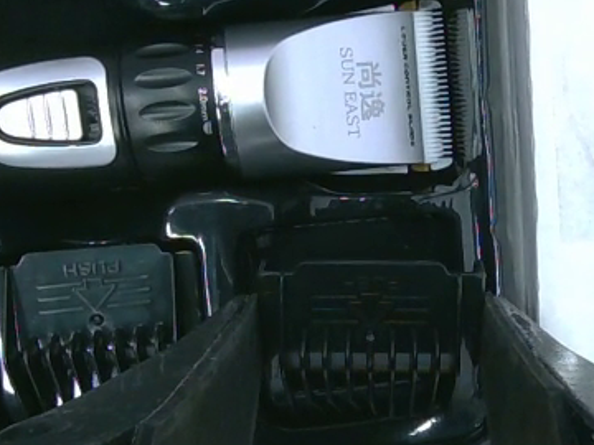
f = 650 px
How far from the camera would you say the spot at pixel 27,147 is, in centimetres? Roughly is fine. 15
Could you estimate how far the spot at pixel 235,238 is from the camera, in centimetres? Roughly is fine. 15
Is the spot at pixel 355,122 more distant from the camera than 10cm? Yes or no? Yes
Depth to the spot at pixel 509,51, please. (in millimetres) 144
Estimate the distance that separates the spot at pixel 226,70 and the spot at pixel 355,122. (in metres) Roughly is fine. 0.03
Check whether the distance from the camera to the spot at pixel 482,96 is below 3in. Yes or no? No
